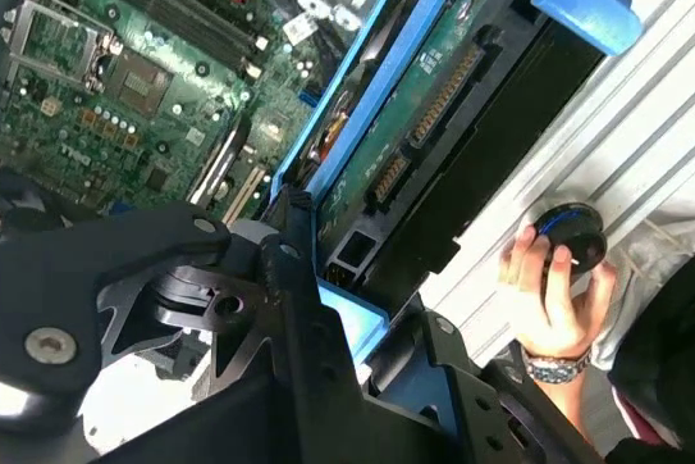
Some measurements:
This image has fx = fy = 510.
> Find the true width of the square chip @ <138, 82>.
A: 102 mm
B: 41 mm
C: 65 mm
B
> Estimate the camera's range to the square chip @ <138, 82>.
A: 399 mm
B: 185 mm
A
